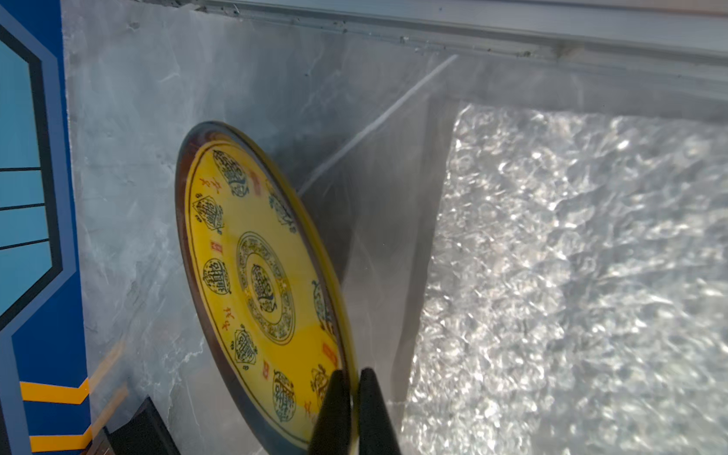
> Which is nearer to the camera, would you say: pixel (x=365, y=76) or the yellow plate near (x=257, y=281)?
pixel (x=365, y=76)
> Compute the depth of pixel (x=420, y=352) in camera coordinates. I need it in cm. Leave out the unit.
13.4
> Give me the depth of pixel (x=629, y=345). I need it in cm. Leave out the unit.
9.9
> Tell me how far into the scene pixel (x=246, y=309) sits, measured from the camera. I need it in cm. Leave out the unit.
16.1
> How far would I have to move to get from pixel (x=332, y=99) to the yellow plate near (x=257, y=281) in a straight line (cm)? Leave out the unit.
9.1
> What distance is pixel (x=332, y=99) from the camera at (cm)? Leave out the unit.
13.5
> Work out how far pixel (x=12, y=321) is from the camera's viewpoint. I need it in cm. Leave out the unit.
29.5
